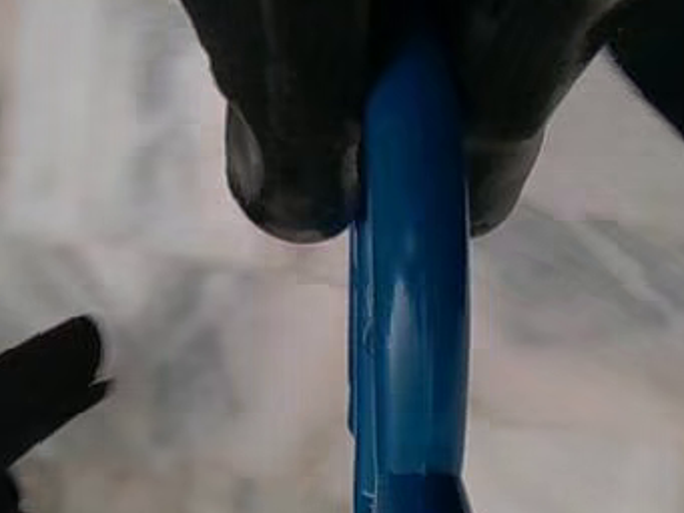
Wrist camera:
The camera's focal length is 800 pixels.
The z-distance from the camera to the point at (167, 137) is 34.5 inches.
Depth-wise, the point at (181, 491) exceeds the point at (640, 499) by 9.6 inches.
Comparing the point at (654, 291) with the point at (145, 257), the object at greater depth is the point at (145, 257).
As far as I can tell, the point at (354, 39) is 2.5 inches from the camera.
The z-distance from the camera to the point at (644, 251) is 28.4 inches.
